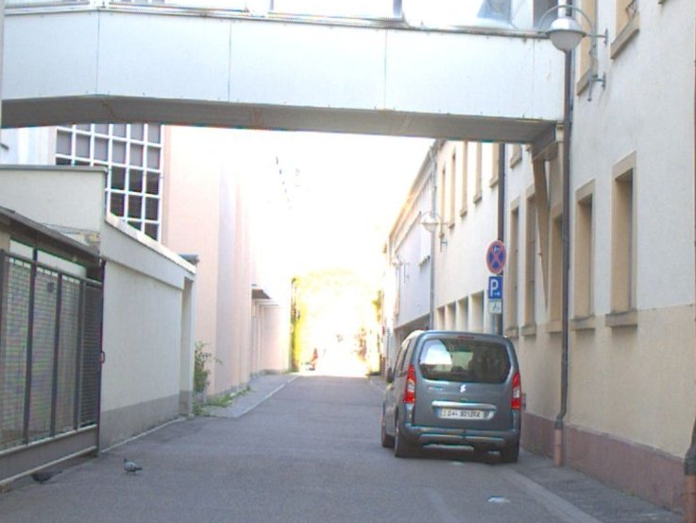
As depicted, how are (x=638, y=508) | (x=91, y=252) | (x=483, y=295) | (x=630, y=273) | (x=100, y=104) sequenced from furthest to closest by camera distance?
1. (x=483, y=295)
2. (x=100, y=104)
3. (x=91, y=252)
4. (x=630, y=273)
5. (x=638, y=508)

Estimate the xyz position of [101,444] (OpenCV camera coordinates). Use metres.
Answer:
(-3.03, 2.14, 18.99)

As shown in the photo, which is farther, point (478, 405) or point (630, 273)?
point (478, 405)

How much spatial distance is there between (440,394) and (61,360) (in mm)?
6776

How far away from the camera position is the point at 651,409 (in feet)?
49.8

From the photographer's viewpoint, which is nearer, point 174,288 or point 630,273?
point 630,273

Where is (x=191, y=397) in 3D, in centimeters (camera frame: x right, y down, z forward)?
(-323, 269, 3189)

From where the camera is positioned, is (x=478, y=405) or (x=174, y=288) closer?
(x=478, y=405)

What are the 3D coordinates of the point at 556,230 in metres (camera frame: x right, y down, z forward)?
(3.09, -0.44, 22.42)

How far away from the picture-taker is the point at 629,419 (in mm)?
16232

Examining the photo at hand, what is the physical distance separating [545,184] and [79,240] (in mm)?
7282

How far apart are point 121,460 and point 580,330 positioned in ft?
19.7

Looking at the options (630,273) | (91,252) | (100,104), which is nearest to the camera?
(630,273)

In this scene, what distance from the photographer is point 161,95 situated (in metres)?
20.5

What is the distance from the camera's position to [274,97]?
808 inches

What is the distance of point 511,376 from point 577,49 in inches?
210

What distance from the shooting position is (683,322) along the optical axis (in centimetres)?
1378

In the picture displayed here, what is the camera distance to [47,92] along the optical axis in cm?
2042

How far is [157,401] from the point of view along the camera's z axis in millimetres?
25761

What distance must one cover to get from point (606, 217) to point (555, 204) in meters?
4.61

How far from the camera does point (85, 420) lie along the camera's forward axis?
17942 millimetres

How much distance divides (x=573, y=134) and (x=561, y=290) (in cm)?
271

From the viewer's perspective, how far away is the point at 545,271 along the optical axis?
23256 millimetres
